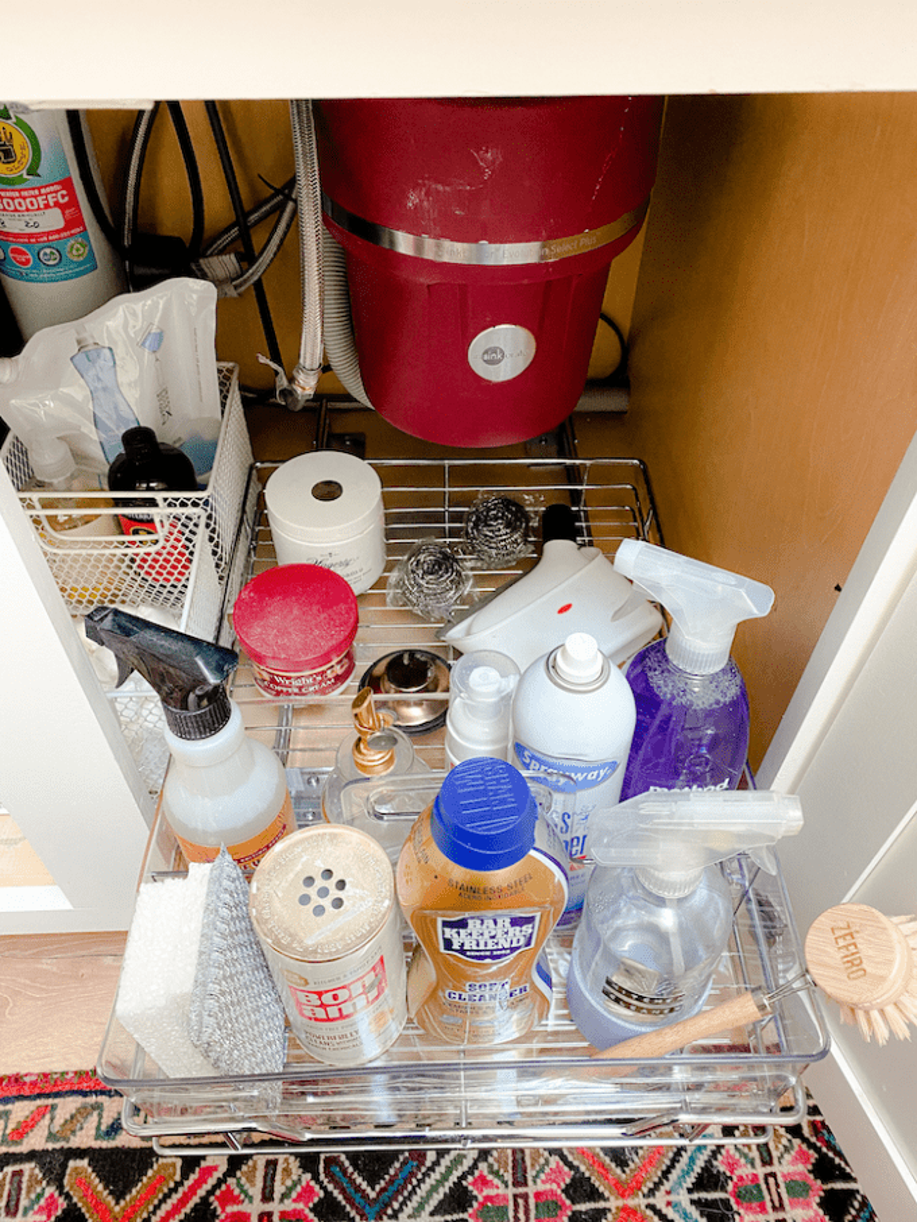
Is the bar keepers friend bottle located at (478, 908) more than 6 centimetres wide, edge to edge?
Yes
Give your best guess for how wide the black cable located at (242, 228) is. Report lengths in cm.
Roughly 0.8 centimetres
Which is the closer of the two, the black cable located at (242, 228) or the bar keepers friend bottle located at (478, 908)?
The bar keepers friend bottle
